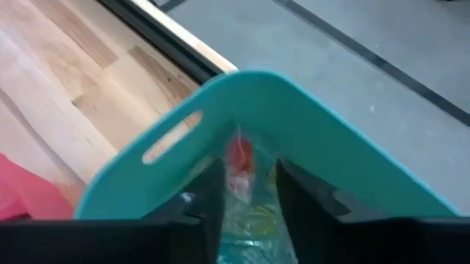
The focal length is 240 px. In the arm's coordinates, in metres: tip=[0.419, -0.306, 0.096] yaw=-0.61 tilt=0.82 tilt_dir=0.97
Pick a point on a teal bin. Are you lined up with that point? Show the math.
Teal bin: pixel (308, 125)
Where the gripper would land, going straight down: (247, 203)
Error right in the picture ≈ 0.038 m
Error up in the picture ≈ 0.041 m
Picture right, in the arm's axes = (cos(yaw), sin(yaw)) = (cos(-0.61), sin(-0.61)) = (0.820, -0.573)
Picture up, in the arm's axes = (-sin(yaw), cos(yaw)) = (0.573, 0.820)
Move = error right · picture right + error up · picture up = 0.038 · (0.820, -0.573) + 0.041 · (0.573, 0.820) = (0.055, 0.012) m
Goal = tip + move = (0.419, -0.306) + (0.055, 0.012) = (0.474, -0.294) m
Length of the move = √(0.055² + 0.012²) = 0.056 m
Lined up (within 0.02 m)? 0.056 ≥ 0.02, so no
